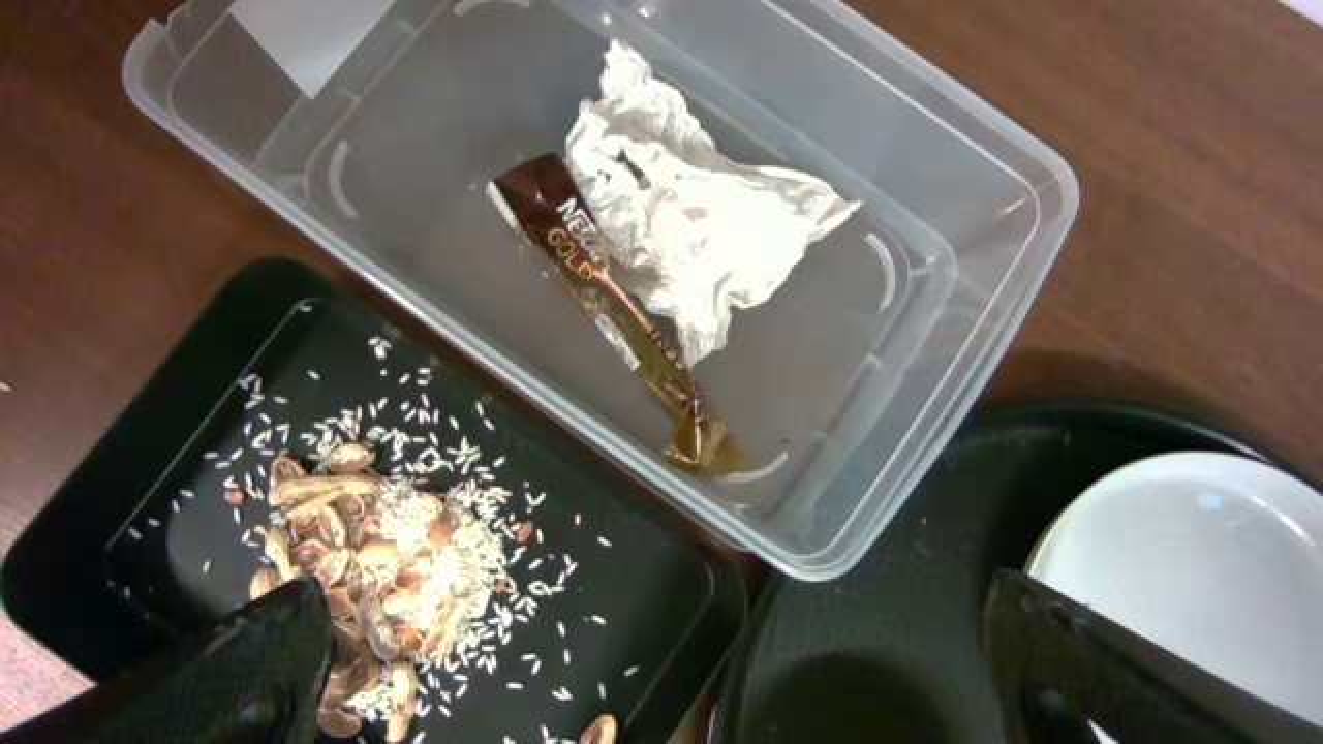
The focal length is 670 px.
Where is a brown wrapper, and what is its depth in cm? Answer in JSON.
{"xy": [534, 195], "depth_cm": 30.8}
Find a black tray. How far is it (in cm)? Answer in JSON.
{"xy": [135, 598], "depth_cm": 30.6}
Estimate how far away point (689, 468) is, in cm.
31.4
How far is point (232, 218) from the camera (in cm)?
33.6
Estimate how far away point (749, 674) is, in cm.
31.9
